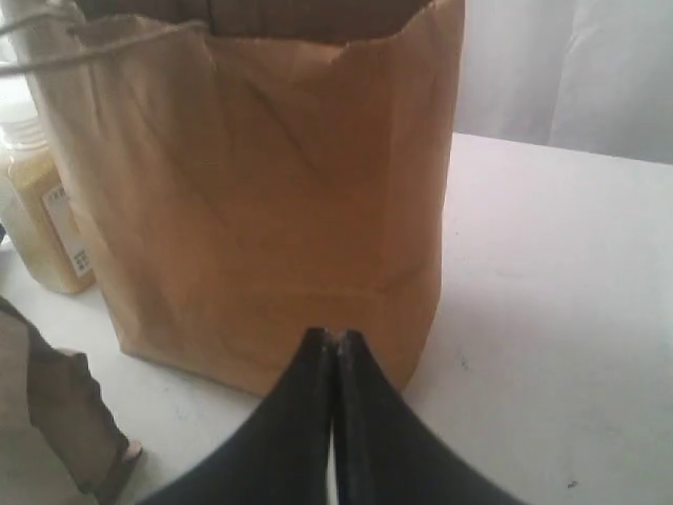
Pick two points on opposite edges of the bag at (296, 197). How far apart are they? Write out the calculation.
Actual size: about 21.9 cm
Endpoints: (69, 197), (444, 197)
Size in the image = 444 - 69 = 375 px
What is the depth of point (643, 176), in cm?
58.1
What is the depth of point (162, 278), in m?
0.307
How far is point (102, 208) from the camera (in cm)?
29.7
